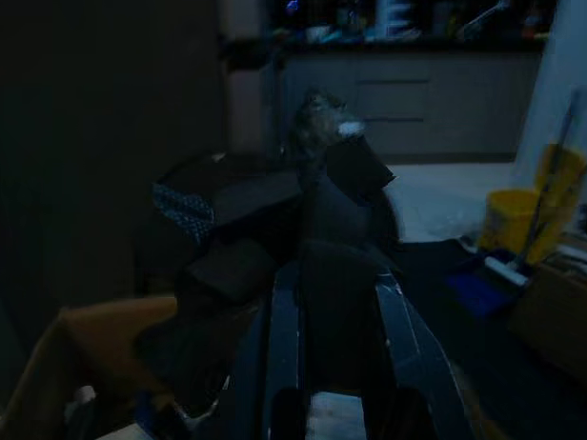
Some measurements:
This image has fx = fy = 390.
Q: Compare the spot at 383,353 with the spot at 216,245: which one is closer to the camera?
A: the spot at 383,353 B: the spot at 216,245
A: A
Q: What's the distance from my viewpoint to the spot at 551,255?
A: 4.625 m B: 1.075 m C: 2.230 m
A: B
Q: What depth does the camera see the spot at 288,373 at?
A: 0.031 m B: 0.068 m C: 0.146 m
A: B
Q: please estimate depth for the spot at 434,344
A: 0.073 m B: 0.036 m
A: A
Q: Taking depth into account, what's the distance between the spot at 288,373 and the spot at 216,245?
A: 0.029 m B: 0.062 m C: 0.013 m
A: B
